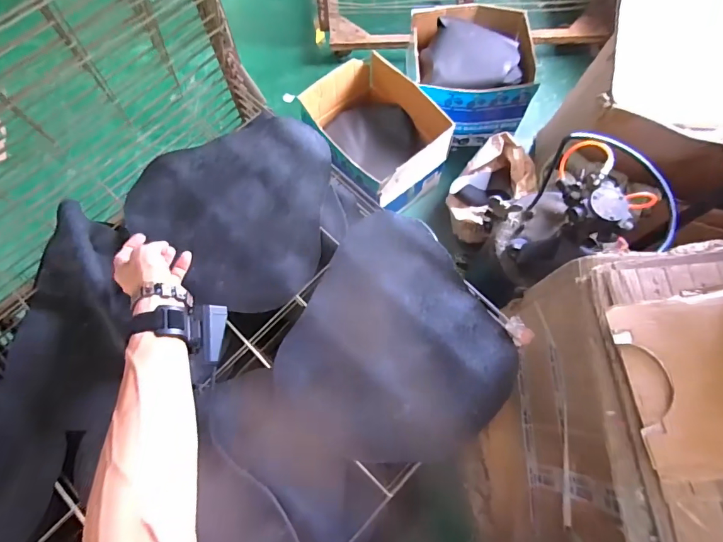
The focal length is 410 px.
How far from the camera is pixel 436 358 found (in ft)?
1.917

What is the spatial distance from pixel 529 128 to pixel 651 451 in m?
1.644

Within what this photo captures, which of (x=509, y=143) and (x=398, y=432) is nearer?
(x=398, y=432)

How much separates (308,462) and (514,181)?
1.207 metres

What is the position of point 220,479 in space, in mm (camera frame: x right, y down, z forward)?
(-183, 270, 522)

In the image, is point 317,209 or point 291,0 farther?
point 291,0

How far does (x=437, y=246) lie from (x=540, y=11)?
1.927m

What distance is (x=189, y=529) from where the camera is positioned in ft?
1.086

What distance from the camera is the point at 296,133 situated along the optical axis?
0.700 metres

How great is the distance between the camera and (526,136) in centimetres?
188.2

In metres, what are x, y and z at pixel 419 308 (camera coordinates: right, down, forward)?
(0.086, 0.056, 0.601)

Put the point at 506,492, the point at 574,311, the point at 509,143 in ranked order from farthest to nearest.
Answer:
the point at 509,143
the point at 506,492
the point at 574,311

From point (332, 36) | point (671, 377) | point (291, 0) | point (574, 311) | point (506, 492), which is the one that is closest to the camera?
point (671, 377)

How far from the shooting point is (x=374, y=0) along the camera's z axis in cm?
196.3

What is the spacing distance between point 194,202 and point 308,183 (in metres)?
0.189

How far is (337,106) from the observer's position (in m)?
1.553

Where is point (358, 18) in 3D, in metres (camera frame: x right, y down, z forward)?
(-0.018, -1.254, 2.016)

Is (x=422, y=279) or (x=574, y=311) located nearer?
(x=422, y=279)

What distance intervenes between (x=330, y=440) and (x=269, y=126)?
529 millimetres

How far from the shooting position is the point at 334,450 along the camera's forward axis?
563mm

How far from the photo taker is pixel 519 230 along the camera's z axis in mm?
1129

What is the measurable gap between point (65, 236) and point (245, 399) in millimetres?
379

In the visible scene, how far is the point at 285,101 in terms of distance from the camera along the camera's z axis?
6.151 feet
